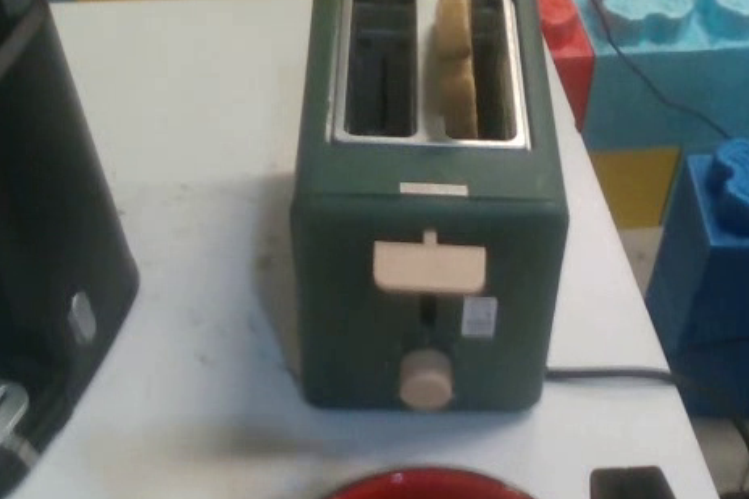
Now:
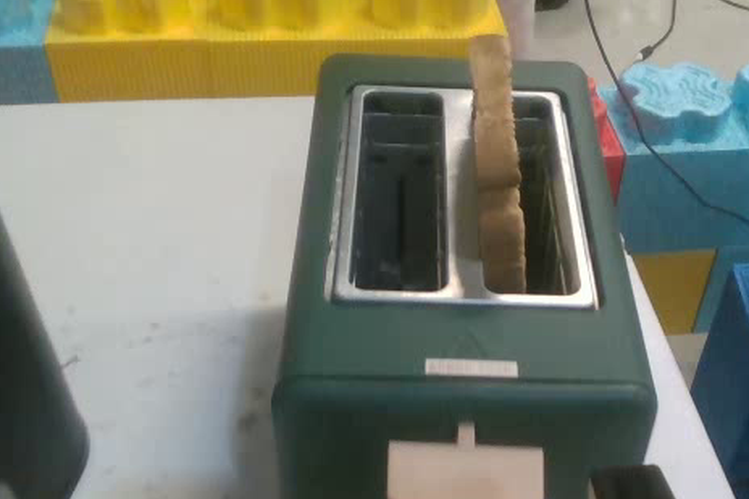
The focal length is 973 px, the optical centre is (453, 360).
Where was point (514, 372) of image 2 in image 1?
[464, 192]
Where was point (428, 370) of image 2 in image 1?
[402, 190]
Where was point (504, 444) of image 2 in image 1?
[458, 244]
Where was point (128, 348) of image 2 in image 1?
[163, 205]
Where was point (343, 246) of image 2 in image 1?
[338, 103]
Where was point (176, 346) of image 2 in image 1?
[202, 204]
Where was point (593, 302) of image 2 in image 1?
[526, 145]
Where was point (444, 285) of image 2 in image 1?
[415, 132]
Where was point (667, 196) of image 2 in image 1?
[633, 95]
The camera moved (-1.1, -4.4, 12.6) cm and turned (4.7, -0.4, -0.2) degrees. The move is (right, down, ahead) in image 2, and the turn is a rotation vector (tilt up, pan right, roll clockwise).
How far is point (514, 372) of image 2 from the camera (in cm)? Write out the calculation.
Same point in image 1: (464, 192)
Lens distortion: small
With the camera's turn undone = (464, 192) rotated by (-4.7, 0.4, 0.2) degrees = (471, 273)
Shift in y = 273 − 372 = -99 px
Pixels from centre = 273 − 360 = -87 px
Depth = (focal length × move down − pixels from centre × move ahead) / shift = (973 × (-4.4) − (-87) × 12.6) / (-99) = (-4281.2 − (-1096.2)) / (-99) = -3185 / (-99) = 32.2 cm
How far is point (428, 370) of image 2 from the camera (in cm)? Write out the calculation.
Same point in image 1: (402, 190)
Lens distortion: small
With the camera's turn undone = (402, 190) rotated by (-4.7, 0.4, 0.2) degrees = (410, 271)
Shift in y = 271 − 370 = -99 px
Pixels from centre = 271 − 360 = -89 px
Depth = (focal length × move down − pixels from centre × move ahead) / shift = (973 × (-4.4) − (-89) × 12.6) / (-99) = (-4281.2 − (-1121.4)) / (-99) = -3159.8 / (-99) = 31.9 cm
